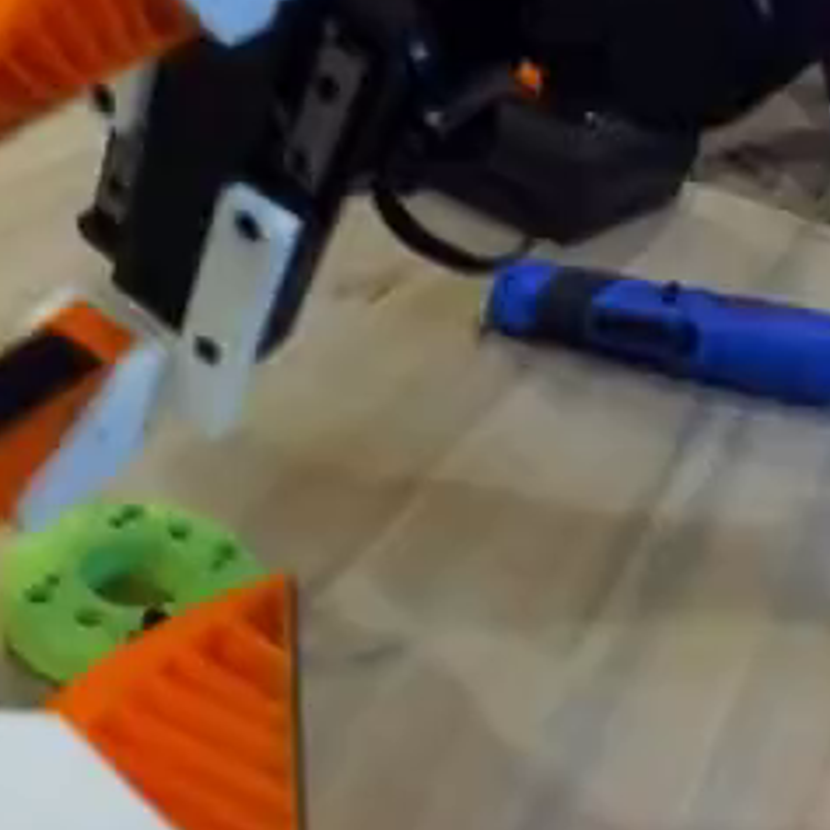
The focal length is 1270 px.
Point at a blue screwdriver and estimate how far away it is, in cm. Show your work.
Location: (796, 355)
Edges: (697, 378), (713, 292)
Apparent size = sqrt((713 - 697)**2 + (378 - 292)**2) = 87 px
Real size ~ 4.3 cm
Distance from the camera = focal length * real size / apparent size = 1270 * 4.3 / 87 = 62.8 cm
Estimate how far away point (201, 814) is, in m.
0.12
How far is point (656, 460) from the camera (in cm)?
58.1
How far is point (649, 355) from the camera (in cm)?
64.4
